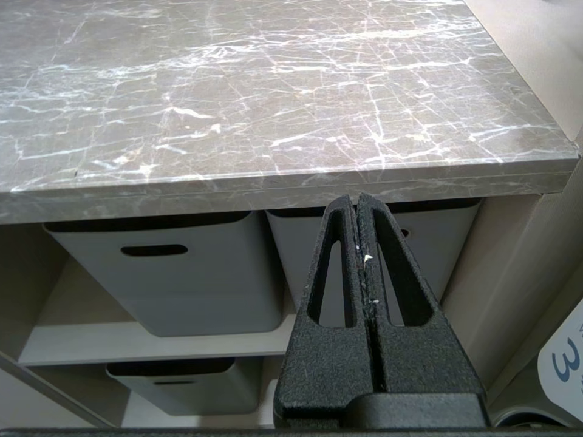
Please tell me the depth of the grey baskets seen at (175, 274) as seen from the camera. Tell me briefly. The grey baskets seen at (175, 274) sits about 517 mm away.
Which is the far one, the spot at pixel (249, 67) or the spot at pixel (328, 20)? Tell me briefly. The spot at pixel (328, 20).
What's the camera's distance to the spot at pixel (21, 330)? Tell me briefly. It's about 690 mm away.
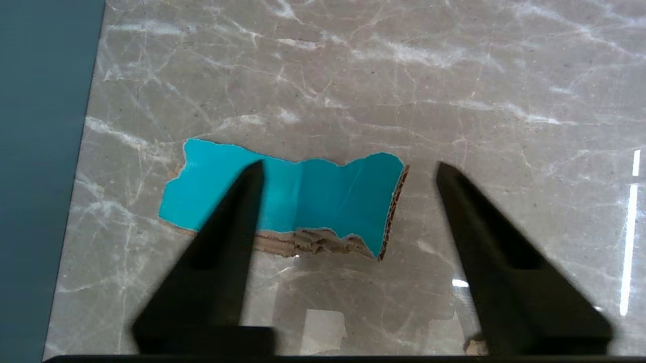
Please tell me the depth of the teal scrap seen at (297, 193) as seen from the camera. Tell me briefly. The teal scrap seen at (297, 193) sits about 155 mm away.
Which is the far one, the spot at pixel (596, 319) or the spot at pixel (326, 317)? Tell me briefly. The spot at pixel (326, 317).
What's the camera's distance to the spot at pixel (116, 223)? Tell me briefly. It's about 162 mm away.
